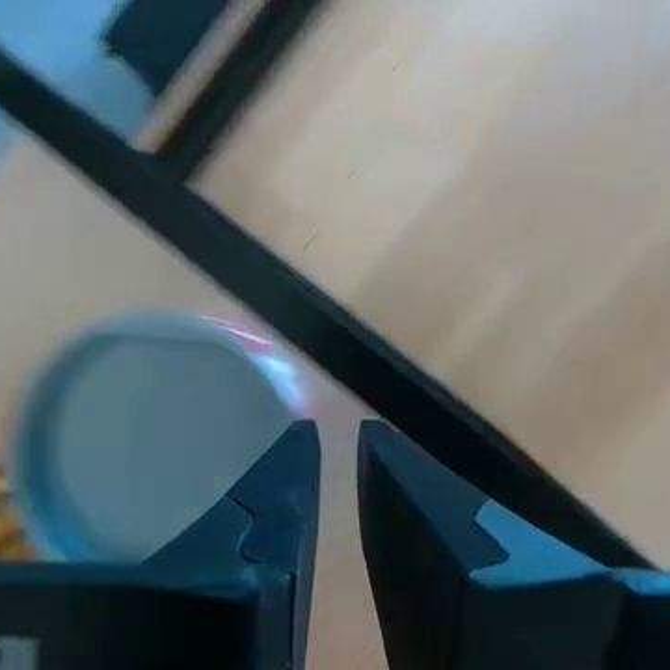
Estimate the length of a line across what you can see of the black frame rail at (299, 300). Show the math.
Physical size ≈ 1.2 cm
Edge pixels: (277, 330), (313, 284)
Apparent size = √((313 − 277)² + (330 − 284)²) = 58 px
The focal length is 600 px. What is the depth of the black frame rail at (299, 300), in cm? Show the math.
Depth = focal length × physical size / apparent size = 600 × 1.2 / 58 = 12.4 cm
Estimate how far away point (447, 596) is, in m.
0.063
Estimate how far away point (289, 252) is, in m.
0.300
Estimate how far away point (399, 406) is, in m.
0.121
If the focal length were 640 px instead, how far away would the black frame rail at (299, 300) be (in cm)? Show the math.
Depth = focal length × physical size / apparent size = 640 × 1.2 / 58 = 13.2 cm
